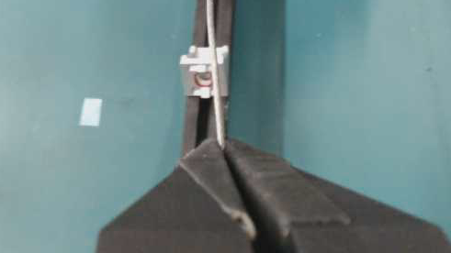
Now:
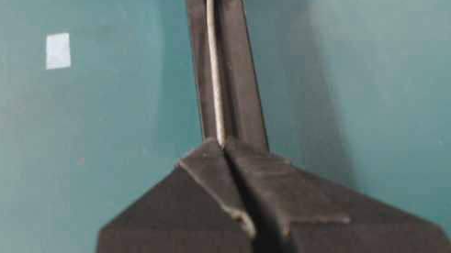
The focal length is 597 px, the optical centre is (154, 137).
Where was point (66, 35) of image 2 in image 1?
[100, 100]
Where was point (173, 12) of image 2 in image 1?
[182, 97]
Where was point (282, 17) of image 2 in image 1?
[263, 117]
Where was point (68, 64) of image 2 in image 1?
[97, 124]
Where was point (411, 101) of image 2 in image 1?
hidden
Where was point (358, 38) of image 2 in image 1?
[316, 144]
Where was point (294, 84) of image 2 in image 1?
hidden
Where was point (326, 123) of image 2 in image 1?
hidden
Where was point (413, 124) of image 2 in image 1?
hidden
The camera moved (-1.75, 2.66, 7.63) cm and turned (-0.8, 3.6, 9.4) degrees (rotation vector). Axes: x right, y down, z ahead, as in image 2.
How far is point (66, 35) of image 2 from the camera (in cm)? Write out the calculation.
Match in image 1: (100, 100)
Lens distortion: small
With the camera's turn undone = (100, 100) rotated by (0.8, -3.6, -9.4) degrees = (56, 104)
Disparity in y = 104 - 35 = 69 px
Pixels from centre = 104 - 137 = -33 px
Depth = (focal length * move down - pixels from centre * move ahead) / disparity = (597 * 2.66 - (-33) * 7.63) / 69 = (1588.02 - (-251.79)) / 69 = 1839.81 / 69 = 26.7 cm
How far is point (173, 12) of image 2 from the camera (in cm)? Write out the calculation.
Match in image 1: (182, 97)
Lens distortion: small
With the camera's turn undone = (182, 97) rotated by (0.8, -3.6, -9.4) degrees = (137, 88)
Disparity in y = 88 - 12 = 76 px
Pixels from centre = 88 - 137 = -49 px
Depth = (focal length * move down - pixels from centre * move ahead) / disparity = (597 * 2.66 - (-49) * 7.63) / 76 = (1588.02 - (-373.87)) / 76 = 1961.89 / 76 = 25.8 cm
